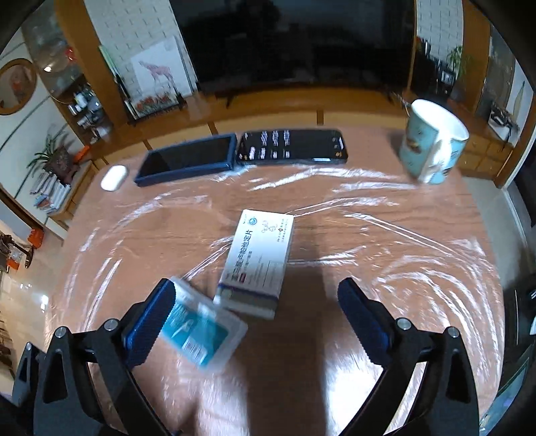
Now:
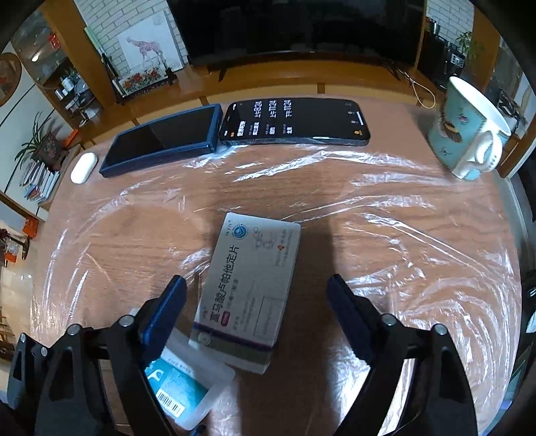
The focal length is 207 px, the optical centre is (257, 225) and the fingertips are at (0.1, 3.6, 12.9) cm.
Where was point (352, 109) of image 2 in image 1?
[336, 137]
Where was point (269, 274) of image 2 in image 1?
[273, 247]
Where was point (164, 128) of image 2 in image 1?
[191, 151]
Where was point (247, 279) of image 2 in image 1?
[258, 251]
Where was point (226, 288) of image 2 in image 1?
[244, 257]
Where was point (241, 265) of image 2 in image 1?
[253, 242]
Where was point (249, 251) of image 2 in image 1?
[259, 233]
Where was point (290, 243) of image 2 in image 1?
[287, 227]
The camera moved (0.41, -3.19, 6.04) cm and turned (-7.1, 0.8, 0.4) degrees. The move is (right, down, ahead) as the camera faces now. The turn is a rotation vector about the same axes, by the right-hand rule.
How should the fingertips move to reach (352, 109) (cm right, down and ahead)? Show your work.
Match in image 1: (336, 137)
Lens distortion: too large to triangulate
Depth by eye ≈ 17.3 cm
Right of the camera ≈ 9.9 cm
Down from the camera ≈ -12.1 cm
From the fingertips = (right, down, depth) − fingertips = (9.9, -12.1, 17.3) − (0.1, 3.6, 12.9) = (9.8, -15.7, 4.4) cm
Between the fingers? no
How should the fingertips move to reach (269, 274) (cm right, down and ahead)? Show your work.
Match in image 1: (273, 247)
Lens distortion: small
With the camera's turn undone = (273, 247) rotated by (7.1, -0.8, -0.4) degrees = (270, 221)
Shift in y = 221 − 274 = -53 px
Pixels from centre = 221 − 225 = -4 px
Depth = (focal length × move down − pixels from centre × move ahead) ÷ shift = (207 × (-3.19) − (-4) × 6.04) ÷ (-53) = (-660.33 − (-24.16)) ÷ (-53) = -636.17 ÷ (-53) = 12.0 cm
Right of the camera = (x − centre x) × depth ÷ focal length = (269 − 257) × 12.0 ÷ 207 = 0.7 cm
Down from the camera = (y − centre y) × depth ÷ focal length = (274 − 225) × 12.0 ÷ 207 = 2.8 cm
From the fingertips = (right, down, depth) − fingertips = (0.7, 2.8, 12.0) − (0.1, 3.6, 12.9) = (0.6, -0.8, -0.9) cm
Between the fingers? yes
